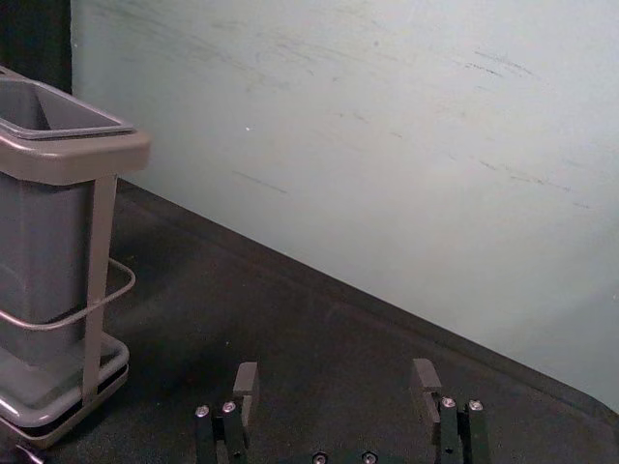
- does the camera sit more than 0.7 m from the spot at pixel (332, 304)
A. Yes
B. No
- B
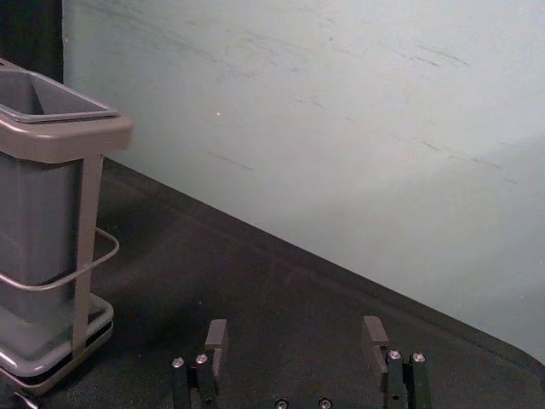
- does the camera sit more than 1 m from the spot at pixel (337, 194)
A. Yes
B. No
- B
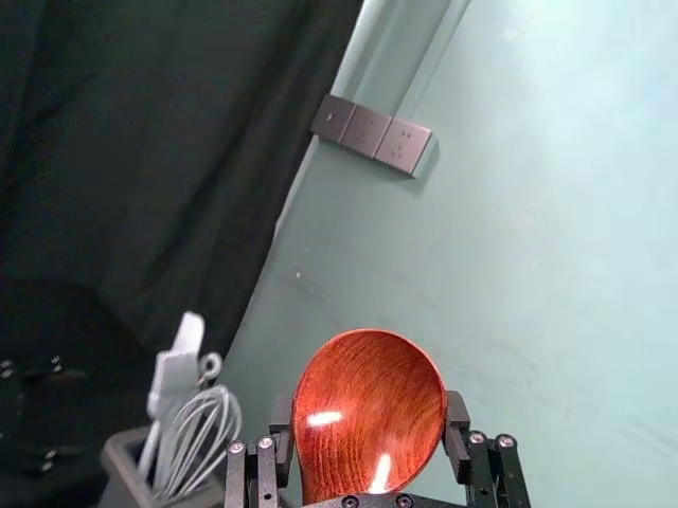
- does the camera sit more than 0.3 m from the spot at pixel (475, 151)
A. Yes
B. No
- A
